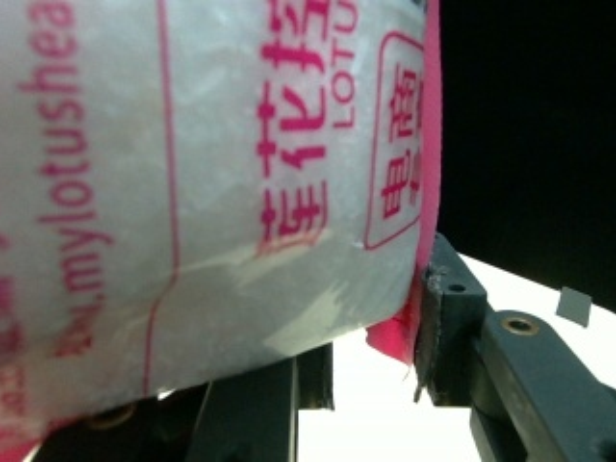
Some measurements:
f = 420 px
farther from camera: the spot at x=12, y=154 or the spot at x=349, y=424?

The spot at x=349, y=424.

distance camera the bag at x=162, y=193
Report lengths in cm. Roughly is fine.

5 cm.

Check: the spot at x=541, y=337 nearer than 4 cm to camera? Answer yes or no.

No.

What is the depth value of the spot at x=108, y=91 in cm? Roughly is fine.

4 cm.

In this image, is the spot at x=439, y=355 over 6 cm away from the camera? Answer yes or no.

Yes.

So how far away from us is the spot at x=518, y=409 in this picture in cm? Roughly is fine.

6 cm.

